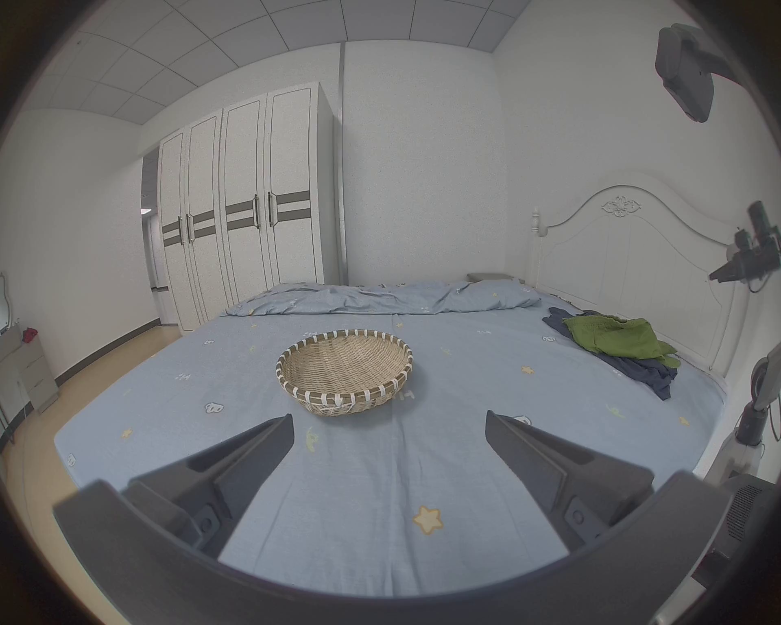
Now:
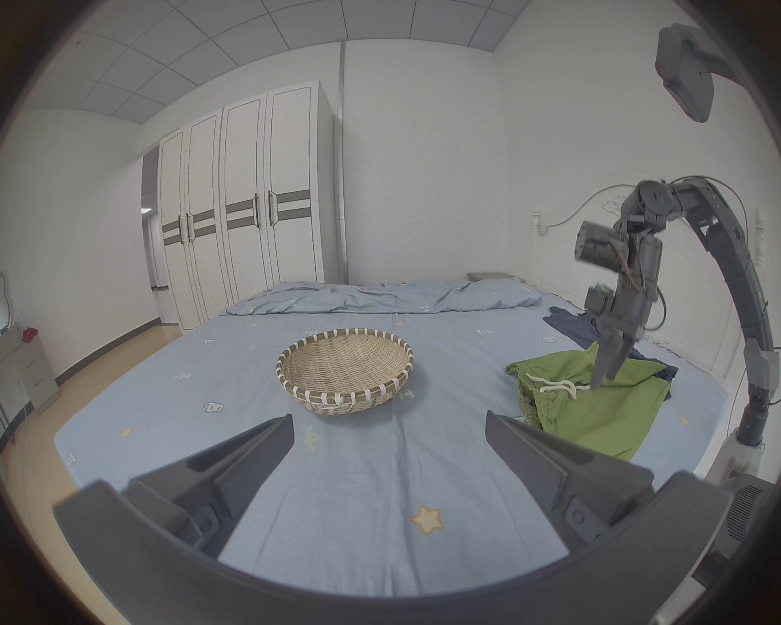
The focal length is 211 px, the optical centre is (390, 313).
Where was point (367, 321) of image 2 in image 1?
[366, 322]
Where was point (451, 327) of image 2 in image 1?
[451, 328]
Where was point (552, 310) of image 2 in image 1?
[551, 311]
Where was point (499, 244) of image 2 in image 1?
[499, 245]
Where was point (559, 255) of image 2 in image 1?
[558, 256]
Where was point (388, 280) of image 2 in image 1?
[388, 281]
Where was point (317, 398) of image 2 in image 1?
[317, 399]
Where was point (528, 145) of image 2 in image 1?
[527, 146]
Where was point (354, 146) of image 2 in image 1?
[354, 148]
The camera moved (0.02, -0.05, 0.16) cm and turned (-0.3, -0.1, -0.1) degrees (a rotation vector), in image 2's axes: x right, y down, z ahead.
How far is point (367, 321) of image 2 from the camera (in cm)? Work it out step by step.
Same point in image 1: (366, 322)
Lens distortion: small
Corrected for the turn = (366, 322) rotated by (0.3, 0.1, 0.1) degrees = (366, 321)
Parallax in x = 366 - 367 = -1 px, too small to triangulate
Depth ≈ 81.4 cm
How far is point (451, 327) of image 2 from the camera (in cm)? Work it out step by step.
Same point in image 1: (451, 328)
Lens distortion: small
Corrected for the turn = (451, 328) rotated by (0.3, 0.1, 0.1) degrees = (451, 327)
Parallax in x = 451 - 451 = 0 px, too small to triangulate
Depth ≈ 73.7 cm
